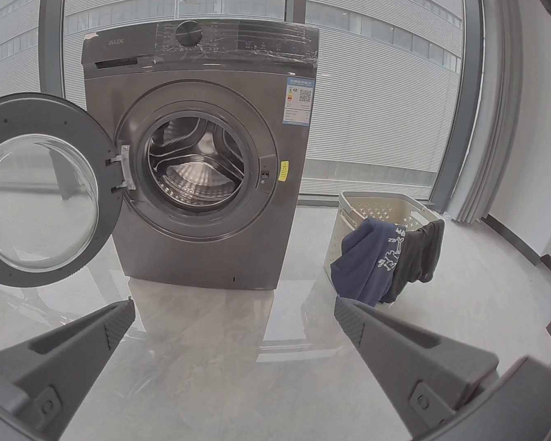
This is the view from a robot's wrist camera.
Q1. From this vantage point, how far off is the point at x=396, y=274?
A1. 72.3 centimeters

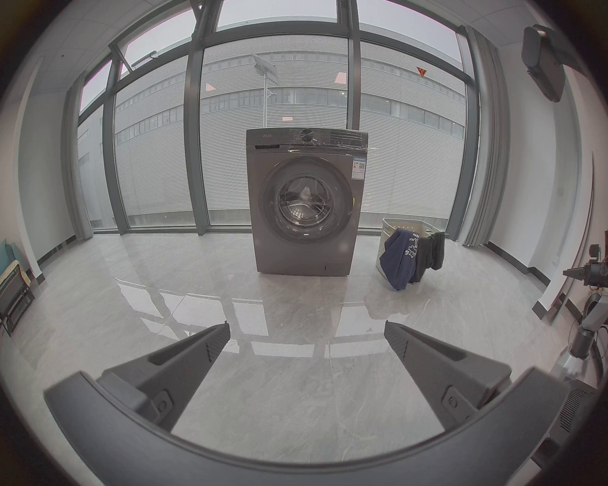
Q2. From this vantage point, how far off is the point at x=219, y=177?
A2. 147.5 centimeters

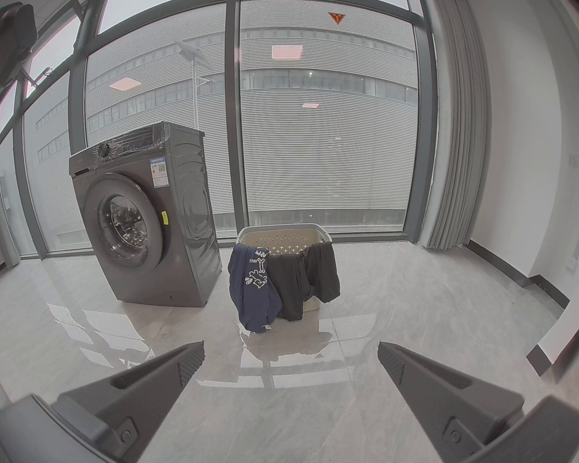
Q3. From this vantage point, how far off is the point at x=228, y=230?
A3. 151.9 centimeters

